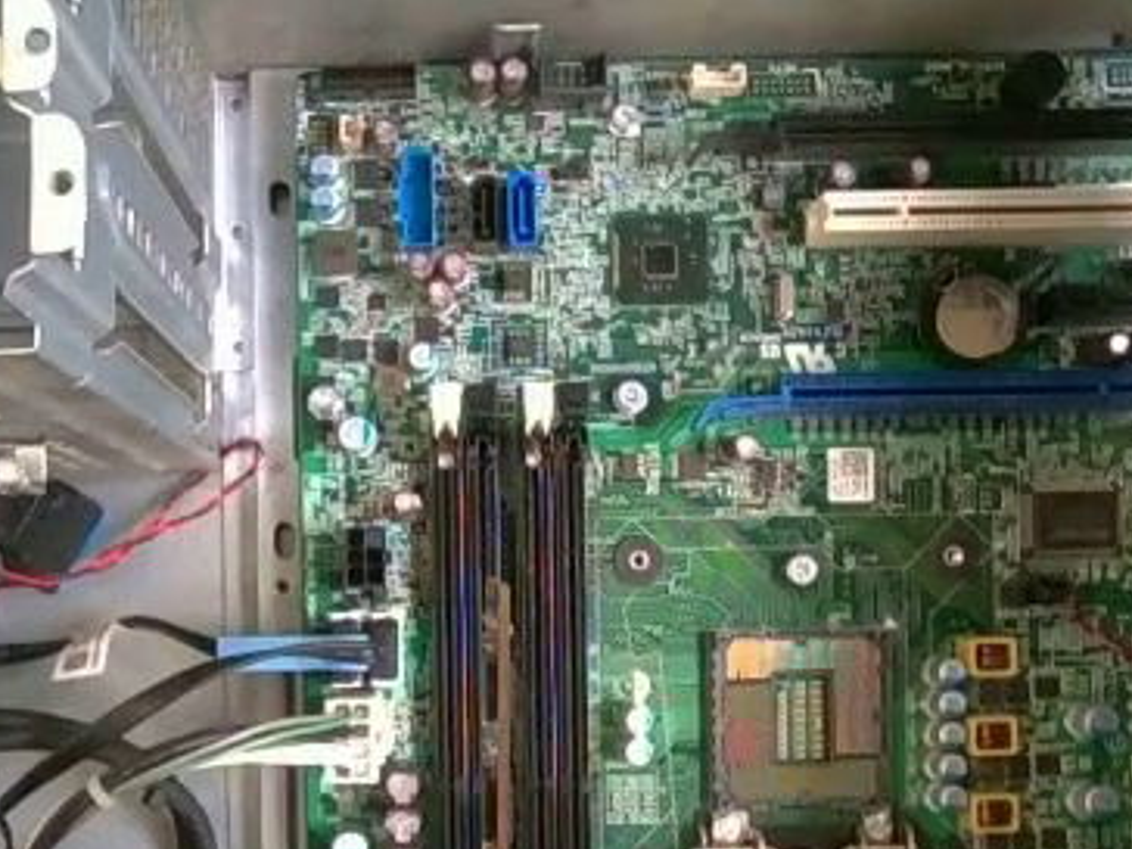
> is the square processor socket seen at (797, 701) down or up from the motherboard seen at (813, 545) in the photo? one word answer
Down.
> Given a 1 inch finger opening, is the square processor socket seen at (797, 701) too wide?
Yep.
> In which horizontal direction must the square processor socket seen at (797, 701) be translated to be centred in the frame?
Left.
